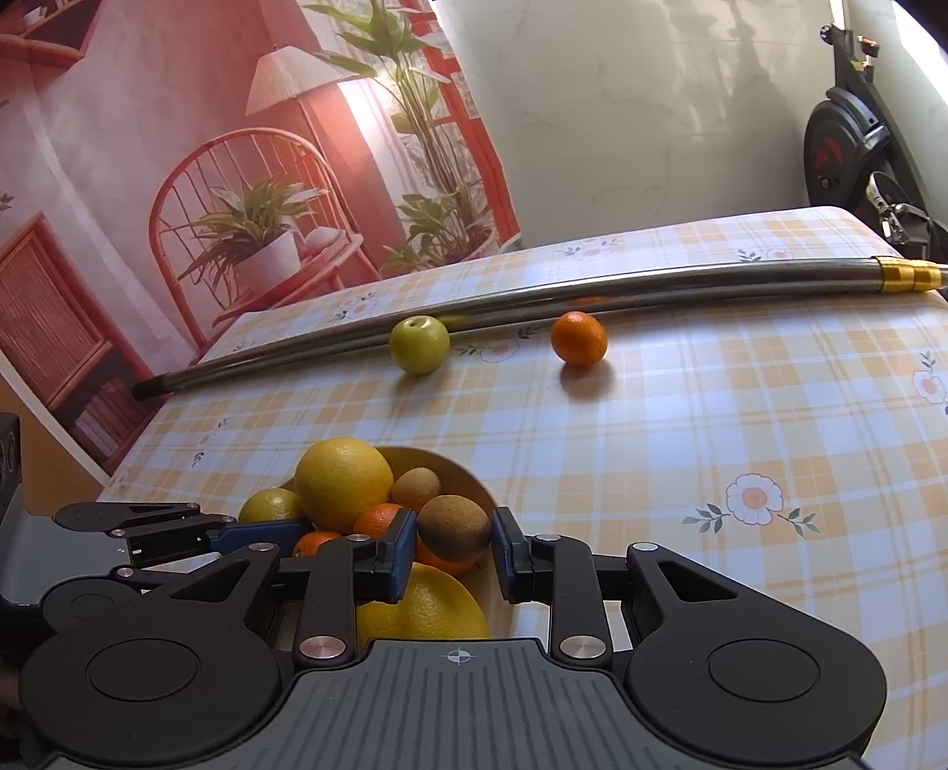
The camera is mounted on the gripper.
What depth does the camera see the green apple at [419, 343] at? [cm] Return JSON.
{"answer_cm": 33.0}
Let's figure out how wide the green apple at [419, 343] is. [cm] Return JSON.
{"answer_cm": 4.6}
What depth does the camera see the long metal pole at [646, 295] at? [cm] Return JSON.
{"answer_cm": 29.8}
